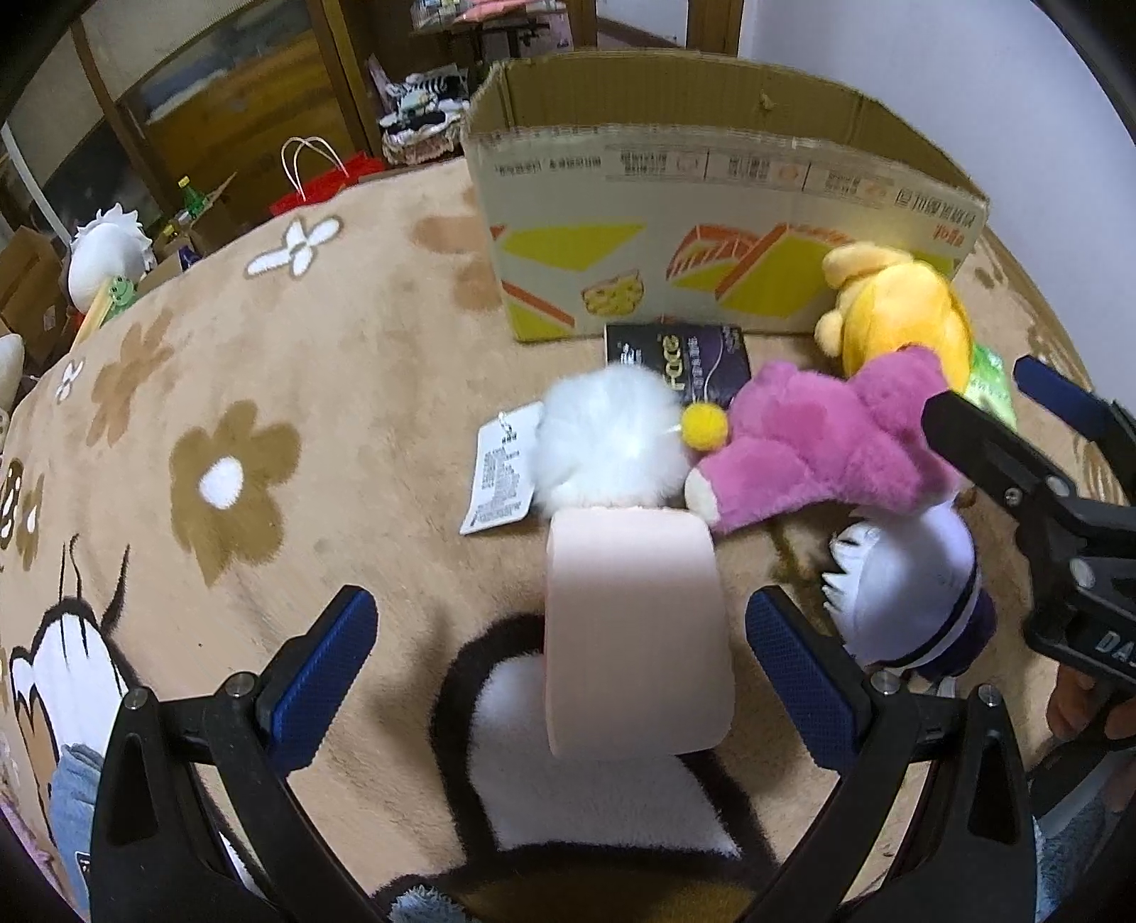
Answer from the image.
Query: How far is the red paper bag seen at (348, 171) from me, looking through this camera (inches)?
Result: 24.4 inches, roughly.
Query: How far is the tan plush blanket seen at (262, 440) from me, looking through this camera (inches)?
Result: 8.0 inches, roughly.
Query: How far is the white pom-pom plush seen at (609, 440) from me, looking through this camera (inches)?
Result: 5.4 inches, roughly.
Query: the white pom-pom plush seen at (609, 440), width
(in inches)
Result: Looks like 1.8 inches.
